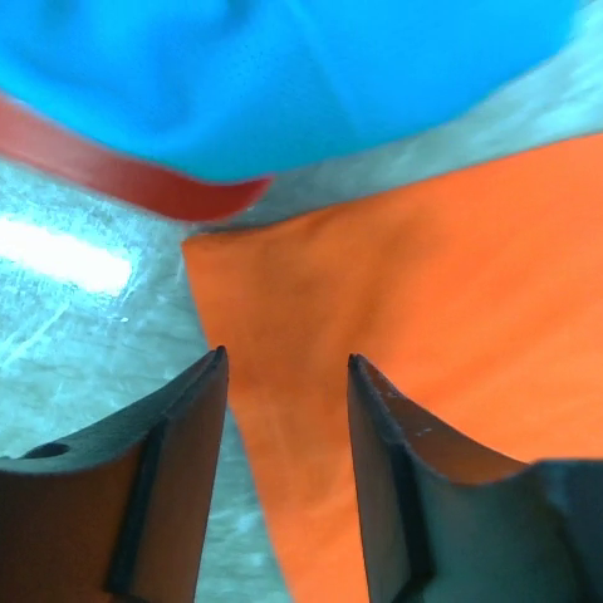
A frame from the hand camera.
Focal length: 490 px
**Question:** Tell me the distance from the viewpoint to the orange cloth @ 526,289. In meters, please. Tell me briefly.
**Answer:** The depth of the orange cloth @ 526,289 is 0.230 m.

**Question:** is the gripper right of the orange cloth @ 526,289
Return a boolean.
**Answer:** False

